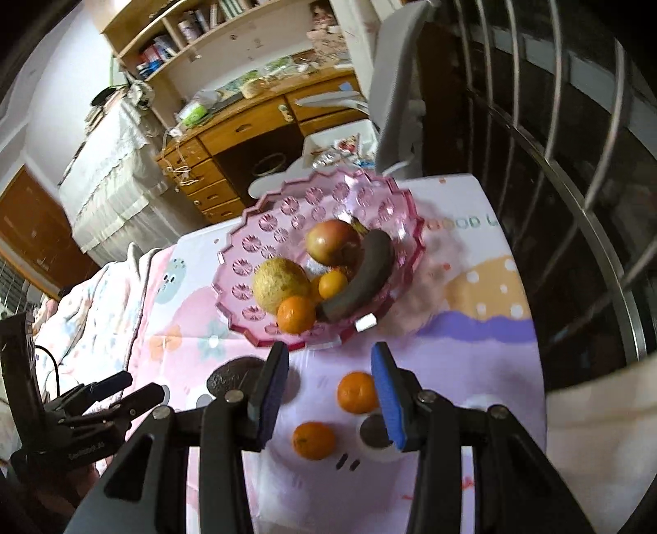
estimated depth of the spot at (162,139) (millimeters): 1101
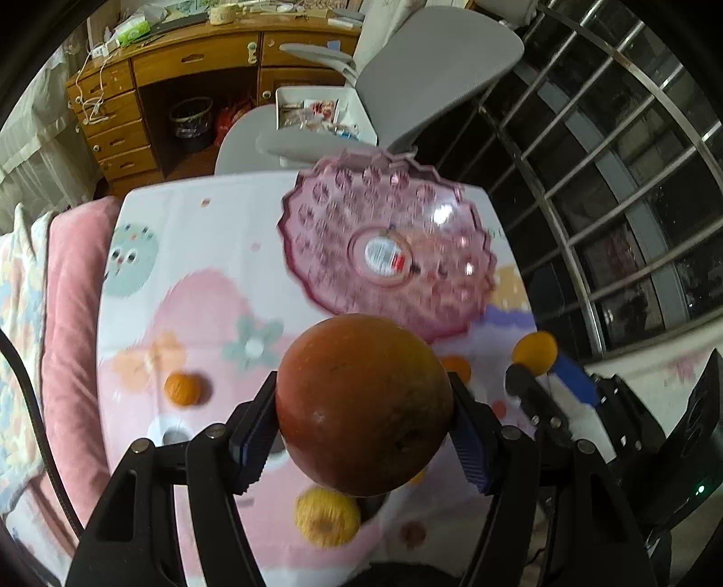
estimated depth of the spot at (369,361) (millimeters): 77
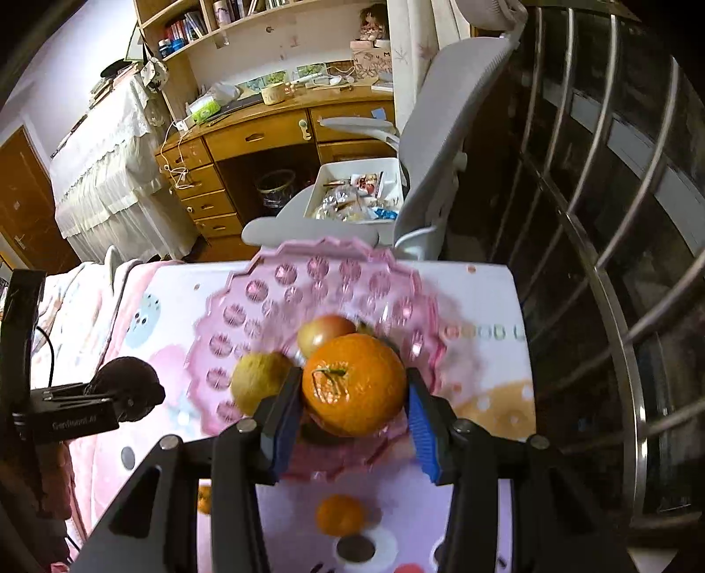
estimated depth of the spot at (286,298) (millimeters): 340
